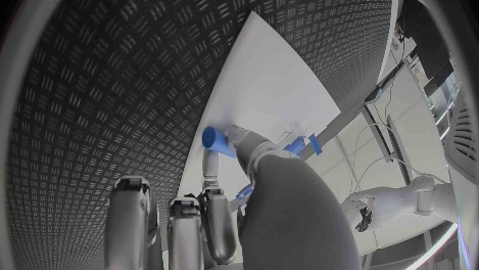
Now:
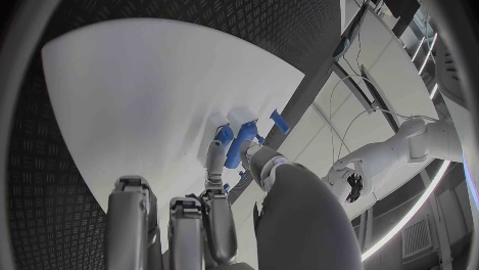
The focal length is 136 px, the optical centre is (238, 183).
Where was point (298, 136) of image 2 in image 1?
[316, 163]
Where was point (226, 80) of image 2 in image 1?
[300, 101]
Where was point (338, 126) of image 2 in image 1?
[356, 165]
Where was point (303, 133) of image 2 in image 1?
[321, 162]
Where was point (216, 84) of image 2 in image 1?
[295, 102]
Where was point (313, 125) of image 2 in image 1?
[330, 158]
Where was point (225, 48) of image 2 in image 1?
[309, 82]
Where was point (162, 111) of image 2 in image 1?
[266, 105]
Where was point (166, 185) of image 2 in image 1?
[231, 161]
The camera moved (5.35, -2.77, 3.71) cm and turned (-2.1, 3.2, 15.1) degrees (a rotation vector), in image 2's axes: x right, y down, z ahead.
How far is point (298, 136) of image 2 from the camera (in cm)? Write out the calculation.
Same point in image 1: (316, 163)
Lens distortion: too large to triangulate
Depth ≈ 136.5 cm
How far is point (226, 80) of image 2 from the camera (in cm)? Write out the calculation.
Same point in image 1: (300, 101)
Lens distortion: too large to triangulate
Depth ≈ 10.5 cm
